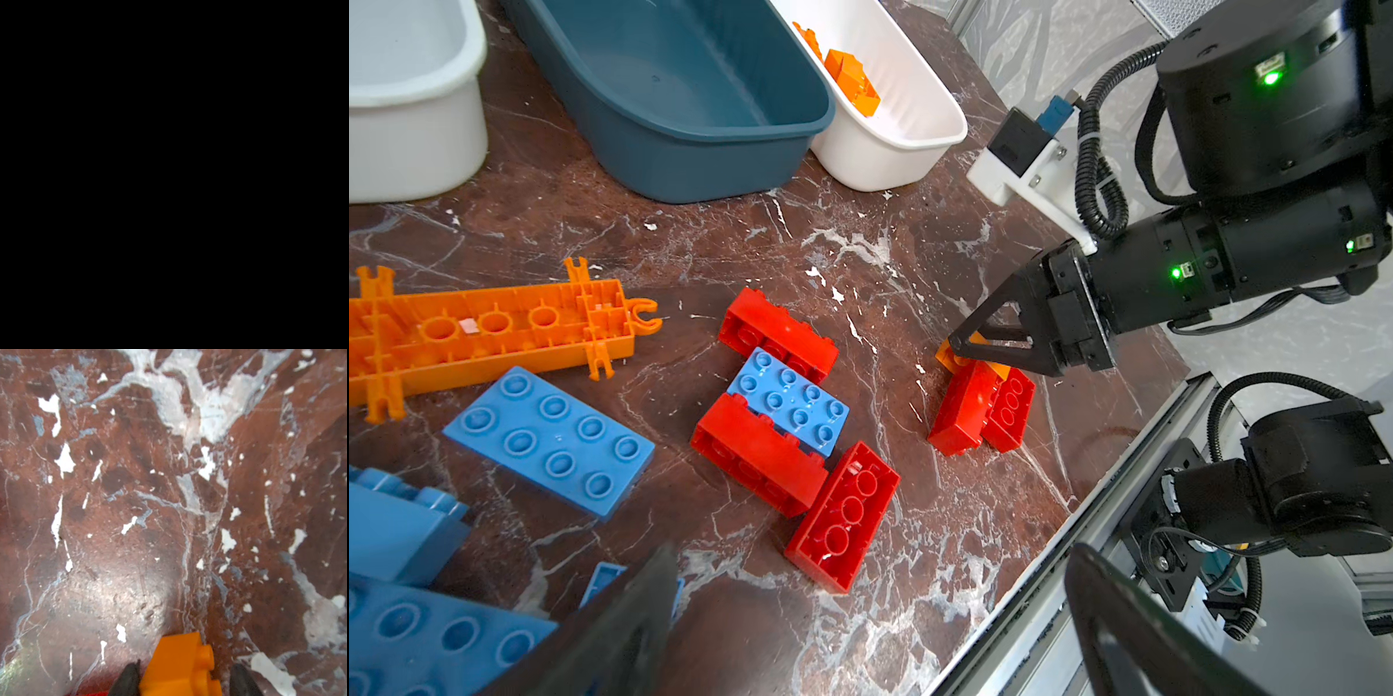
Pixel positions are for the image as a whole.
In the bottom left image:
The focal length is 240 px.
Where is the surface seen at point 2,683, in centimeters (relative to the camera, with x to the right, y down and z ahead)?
(-9.8, 8.6, 14.0)

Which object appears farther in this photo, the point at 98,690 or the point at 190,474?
the point at 98,690

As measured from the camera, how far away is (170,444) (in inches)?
4.21

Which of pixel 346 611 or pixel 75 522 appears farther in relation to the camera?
pixel 75 522

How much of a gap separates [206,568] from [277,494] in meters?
0.041

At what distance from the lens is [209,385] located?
0.332 feet

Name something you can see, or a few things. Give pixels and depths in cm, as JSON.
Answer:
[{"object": "orange brick", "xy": [178, 692], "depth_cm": 8.3}]

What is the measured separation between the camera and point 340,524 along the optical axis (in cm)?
9.5

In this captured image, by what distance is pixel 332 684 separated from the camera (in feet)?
0.331

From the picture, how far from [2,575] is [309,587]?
0.497 ft

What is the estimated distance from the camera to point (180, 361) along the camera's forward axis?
10.3 cm

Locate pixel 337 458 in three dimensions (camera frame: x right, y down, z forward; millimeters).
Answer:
(63, -23, 93)

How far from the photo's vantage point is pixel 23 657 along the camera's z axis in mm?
135

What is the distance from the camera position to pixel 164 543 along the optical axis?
11.1 cm

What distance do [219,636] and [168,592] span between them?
0.099ft

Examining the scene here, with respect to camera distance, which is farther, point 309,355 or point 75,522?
point 75,522

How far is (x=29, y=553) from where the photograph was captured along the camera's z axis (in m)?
0.127

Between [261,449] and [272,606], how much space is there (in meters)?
0.062
